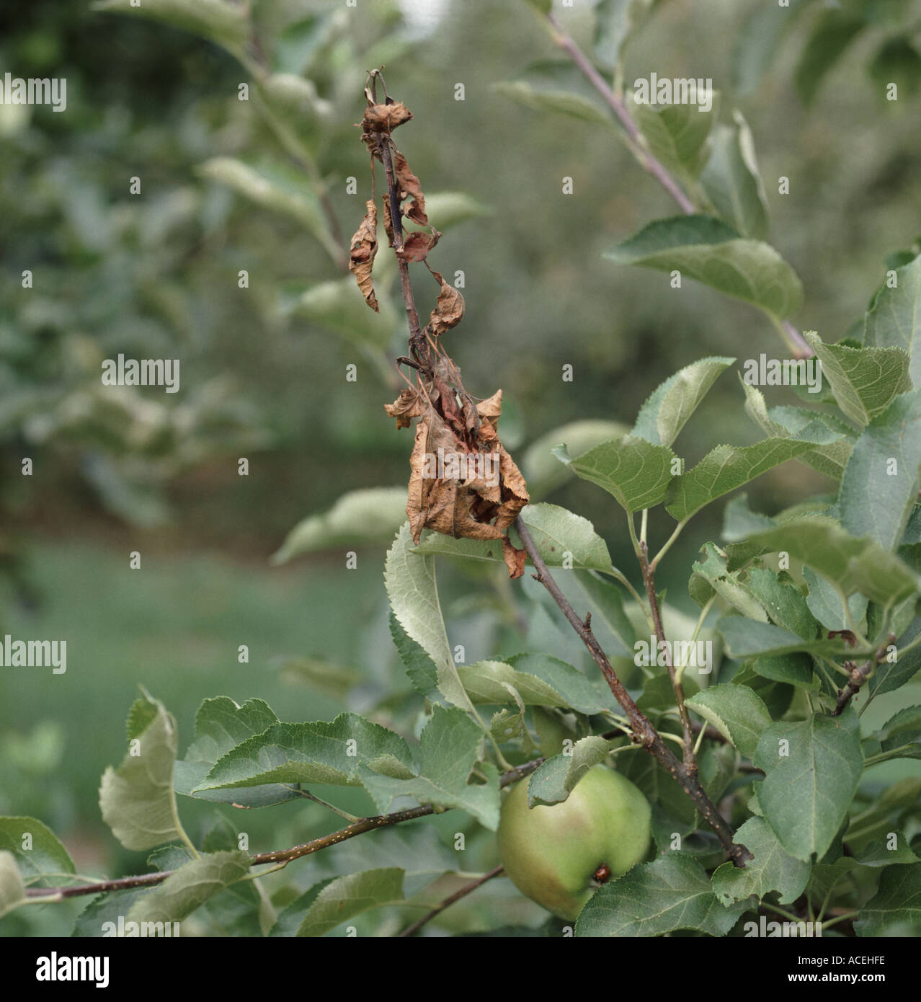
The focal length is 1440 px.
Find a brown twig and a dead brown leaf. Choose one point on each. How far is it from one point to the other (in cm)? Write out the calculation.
Brown twig: pixel (274, 856), depth ≈ 57.8 cm
Dead brown leaf: pixel (365, 254), depth ≈ 58.9 cm
Difference across the image ≈ 24.6 cm
Depth difference = 58.9 - 57.8 = 1.1 cm
Straight-line distance = √(difference across the image² + depth difference²) = √(24.6² + 1.1²) = 24.6 cm
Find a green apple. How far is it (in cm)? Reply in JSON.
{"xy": [574, 840], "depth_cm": 58.5}
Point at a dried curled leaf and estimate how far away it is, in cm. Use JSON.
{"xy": [461, 469], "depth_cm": 56.2}
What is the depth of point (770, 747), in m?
0.549
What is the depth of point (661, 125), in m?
0.742
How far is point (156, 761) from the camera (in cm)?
55.2
